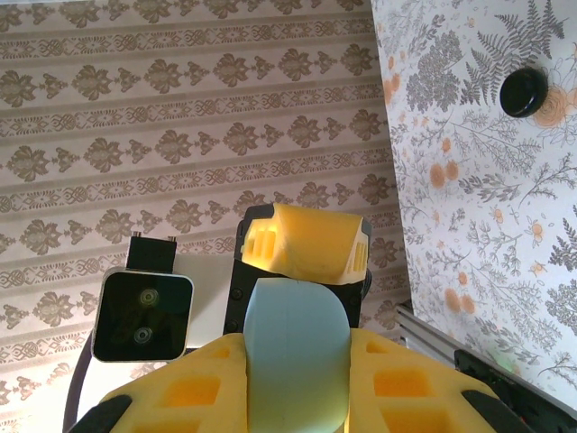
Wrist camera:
Pixel 376,336 is at a depth of 8.5 cm.
The range from the camera to pixel 454,133 is 50.0 cm.
Comparing pixel 109,226 with pixel 537,416, the nearer to the camera is pixel 537,416.
The z-distance from the camera to pixel 270,182 is 74.2 cm.
The distance from pixel 454,133 to pixel 537,416 is 36.9 cm.
The estimated depth of pixel 297,76 from the camera is 74.4 cm.
